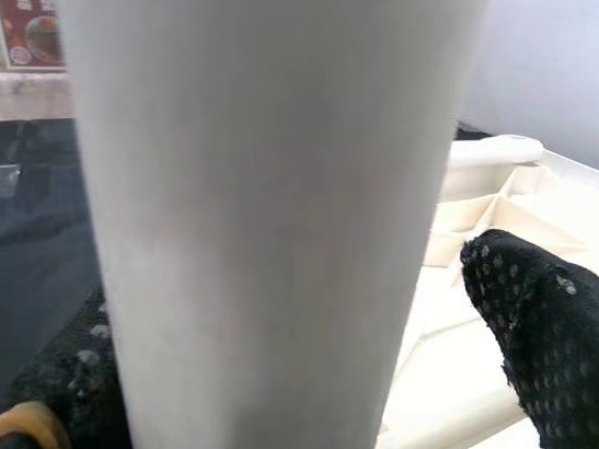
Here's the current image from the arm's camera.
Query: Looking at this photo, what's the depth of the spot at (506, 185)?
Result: Depth: 46.3 cm.
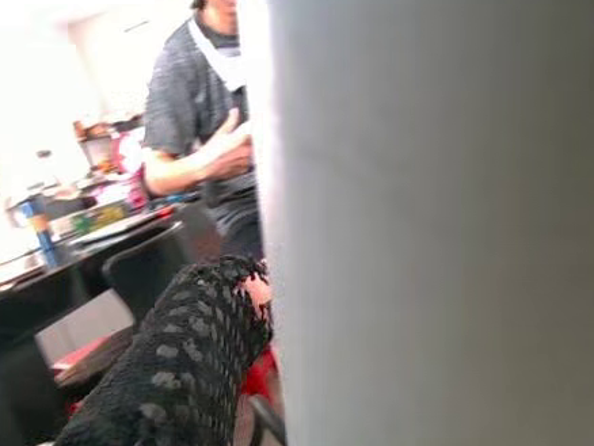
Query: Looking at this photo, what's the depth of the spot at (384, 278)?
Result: Depth: 4.7 cm.
